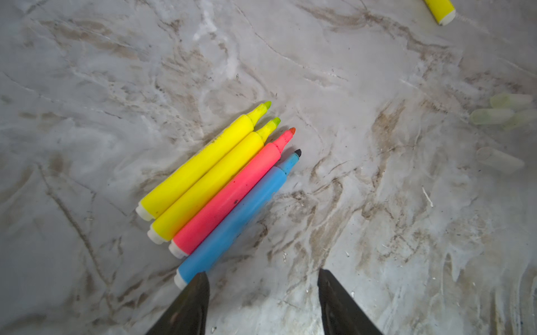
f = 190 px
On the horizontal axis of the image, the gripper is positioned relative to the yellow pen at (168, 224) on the right.
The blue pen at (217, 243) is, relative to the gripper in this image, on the left.
